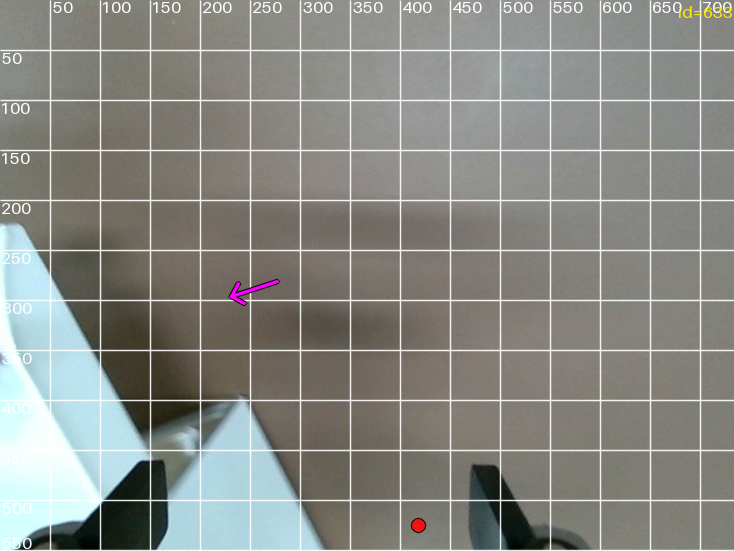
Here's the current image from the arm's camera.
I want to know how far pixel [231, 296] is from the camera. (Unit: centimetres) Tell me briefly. Its depth is about 48.9 centimeters.
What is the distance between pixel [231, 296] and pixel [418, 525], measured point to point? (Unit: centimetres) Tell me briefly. Approximately 29.7 centimeters.
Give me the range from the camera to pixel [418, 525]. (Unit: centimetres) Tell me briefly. 52.9 centimeters from the camera.
